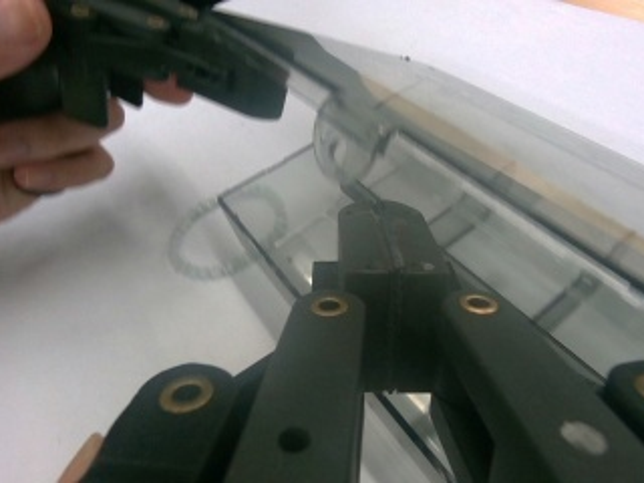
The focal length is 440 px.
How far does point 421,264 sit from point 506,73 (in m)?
0.26

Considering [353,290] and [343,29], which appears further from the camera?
[343,29]

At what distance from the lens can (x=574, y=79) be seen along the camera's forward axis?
0.894ft

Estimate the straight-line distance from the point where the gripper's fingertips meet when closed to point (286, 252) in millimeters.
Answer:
116

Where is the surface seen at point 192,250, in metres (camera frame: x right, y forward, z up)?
(-0.069, 0.238, -0.005)

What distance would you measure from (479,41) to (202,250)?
0.26m

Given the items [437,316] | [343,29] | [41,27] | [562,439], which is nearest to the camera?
[562,439]

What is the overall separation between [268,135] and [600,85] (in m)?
0.21

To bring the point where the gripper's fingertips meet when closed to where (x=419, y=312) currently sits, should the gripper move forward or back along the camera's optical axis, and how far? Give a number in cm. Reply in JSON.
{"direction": "back", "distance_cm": 3.1}

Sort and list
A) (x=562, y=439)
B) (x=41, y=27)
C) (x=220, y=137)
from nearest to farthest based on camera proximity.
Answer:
(x=562, y=439)
(x=41, y=27)
(x=220, y=137)

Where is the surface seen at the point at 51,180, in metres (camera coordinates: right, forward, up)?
(-0.125, 0.209, 0.029)

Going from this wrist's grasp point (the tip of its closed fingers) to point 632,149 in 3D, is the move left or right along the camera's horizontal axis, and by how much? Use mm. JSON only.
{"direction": "right", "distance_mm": 152}

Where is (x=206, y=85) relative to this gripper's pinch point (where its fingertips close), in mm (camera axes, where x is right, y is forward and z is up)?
(-57, 49, 63)

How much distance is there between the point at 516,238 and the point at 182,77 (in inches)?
6.24

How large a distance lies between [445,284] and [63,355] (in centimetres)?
20.0

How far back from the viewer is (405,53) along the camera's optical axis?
13.01 inches

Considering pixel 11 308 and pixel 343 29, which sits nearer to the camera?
pixel 11 308

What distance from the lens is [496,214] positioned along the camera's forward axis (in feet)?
0.69

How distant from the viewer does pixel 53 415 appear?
7.55 inches

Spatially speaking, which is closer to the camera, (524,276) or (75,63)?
(75,63)

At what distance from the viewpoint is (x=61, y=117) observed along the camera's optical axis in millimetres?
195

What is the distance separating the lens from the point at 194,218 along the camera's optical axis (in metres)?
0.25

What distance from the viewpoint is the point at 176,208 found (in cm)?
26.3

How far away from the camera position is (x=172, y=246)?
243mm

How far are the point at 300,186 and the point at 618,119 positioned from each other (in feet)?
0.61

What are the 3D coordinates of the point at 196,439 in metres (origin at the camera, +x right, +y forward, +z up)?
(-0.015, 0.052, -0.023)

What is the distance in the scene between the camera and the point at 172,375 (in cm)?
6.3
